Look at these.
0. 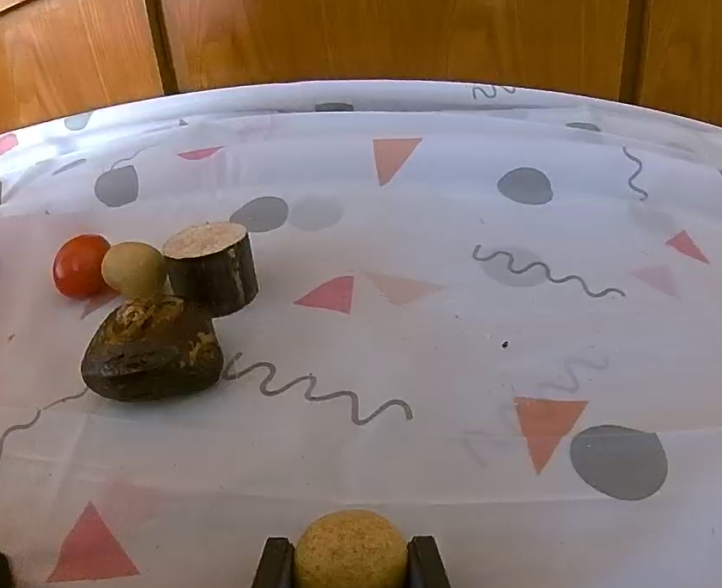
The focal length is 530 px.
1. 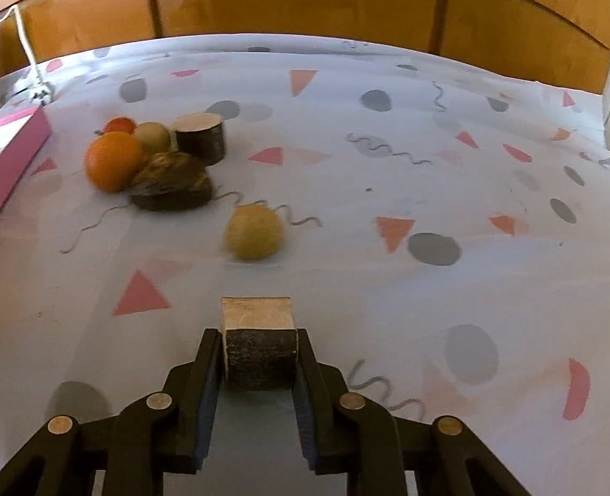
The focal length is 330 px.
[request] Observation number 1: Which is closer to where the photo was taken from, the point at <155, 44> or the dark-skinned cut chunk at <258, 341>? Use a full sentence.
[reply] From the camera's viewpoint, the closer of the point at <155, 44> and the dark-skinned cut chunk at <258, 341> is the dark-skinned cut chunk at <258, 341>.
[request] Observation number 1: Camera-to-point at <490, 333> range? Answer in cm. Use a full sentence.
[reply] The picture puts the point at <490, 333> at a depth of 13.7 centimetres.
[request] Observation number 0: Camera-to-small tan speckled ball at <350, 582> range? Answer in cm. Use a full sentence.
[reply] The camera depth at the small tan speckled ball at <350, 582> is 9.3 centimetres.
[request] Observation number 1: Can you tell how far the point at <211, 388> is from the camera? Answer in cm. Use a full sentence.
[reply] The distance between the lens and the point at <211, 388> is 8.6 centimetres.
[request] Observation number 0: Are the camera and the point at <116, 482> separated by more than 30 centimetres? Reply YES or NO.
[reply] NO
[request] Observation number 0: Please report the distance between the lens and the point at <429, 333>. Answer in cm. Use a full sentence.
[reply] The depth of the point at <429, 333> is 18.3 centimetres.
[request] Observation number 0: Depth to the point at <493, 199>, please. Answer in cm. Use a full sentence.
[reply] The point at <493, 199> has a depth from the camera of 26.7 centimetres.
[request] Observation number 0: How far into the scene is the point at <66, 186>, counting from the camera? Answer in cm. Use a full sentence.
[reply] The point at <66, 186> appears at a camera distance of 30.8 centimetres.
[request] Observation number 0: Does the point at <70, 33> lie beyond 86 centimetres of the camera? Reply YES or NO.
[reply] NO
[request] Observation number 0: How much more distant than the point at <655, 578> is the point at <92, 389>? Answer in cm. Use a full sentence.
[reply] The extra depth of the point at <92, 389> over the point at <655, 578> is 5.5 centimetres.
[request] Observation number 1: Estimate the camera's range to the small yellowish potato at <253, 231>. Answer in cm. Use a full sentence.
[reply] From the lens, the small yellowish potato at <253, 231> is about 14.2 centimetres away.
